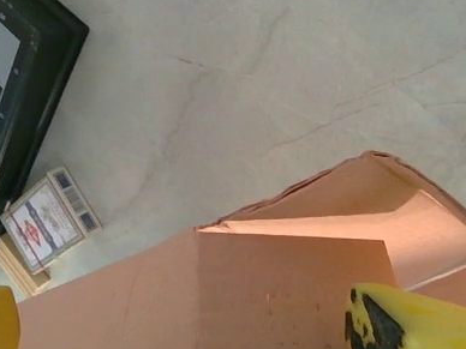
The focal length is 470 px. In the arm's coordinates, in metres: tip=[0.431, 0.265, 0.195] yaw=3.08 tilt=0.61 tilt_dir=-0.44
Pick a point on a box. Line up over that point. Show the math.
Box: at (216, 323)
Where the gripper would land: (199, 291)
Offset right in the picture: about 0.005 m
Offset up in the picture: about -0.005 m
Picture right, in the arm's axes = (cos(yaw), sin(yaw)) = (cos(3.08), sin(3.08)) = (-0.998, 0.062)
Picture up, in the arm's axes = (-sin(yaw), cos(yaw)) = (-0.062, -0.998)
Move = offset right * picture right + offset up * picture up = 0.005 * (-0.998, 0.062) + (-0.005) * (-0.062, -0.998) = (-0.005, 0.005) m
Target = tip + move = (0.431, 0.265) + (-0.005, 0.005) = (0.426, 0.270) m
Distance to move = sqrt((-0.005)^2 + 0.005^2) = 0.007 m
Lined up to begin with (within 0.02 m)? 0.007 < 0.02, so yes
